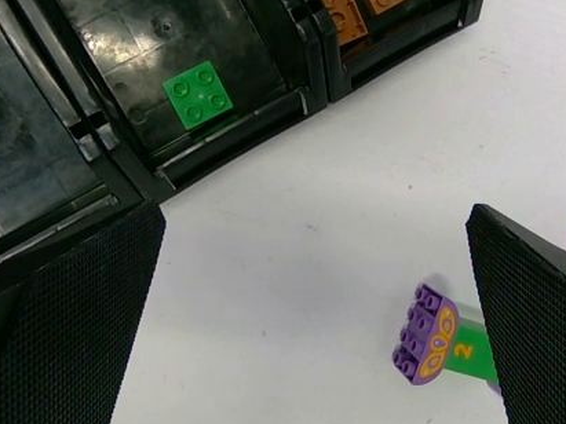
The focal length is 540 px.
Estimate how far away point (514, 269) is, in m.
0.111
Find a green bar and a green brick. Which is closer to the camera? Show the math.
Green bar: at (471, 359), depth: about 37.5 cm
Green brick: at (196, 94), depth: about 32.0 cm
Comparison: 32.0 < 37.5
Answer: green brick
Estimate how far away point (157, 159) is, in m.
0.310
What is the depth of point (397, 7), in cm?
37.2
